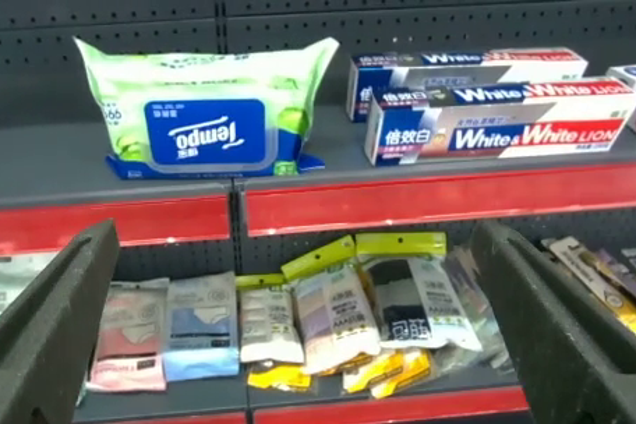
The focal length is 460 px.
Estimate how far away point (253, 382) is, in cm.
72.8
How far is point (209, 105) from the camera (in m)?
0.37
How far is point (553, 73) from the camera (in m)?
0.45
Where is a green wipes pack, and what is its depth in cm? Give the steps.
Location: (207, 112)
Edges: (101, 108), (311, 108)
Size in the image = 311 - 101 = 210 px
True size ≈ 17.1 cm
Distance = focal length · true size / size in the image = 460 · 17.1 / 210 = 37.5 cm
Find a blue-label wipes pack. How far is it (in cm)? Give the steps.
Location: (498, 120)
Edges: (369, 128), (629, 113)
Size in the image = √((629 - 369)² + (128 - 113)²) = 260 px
True size ≈ 23.2 cm
Distance = focal length · true size / size in the image = 460 · 23.2 / 260 = 41.0 cm
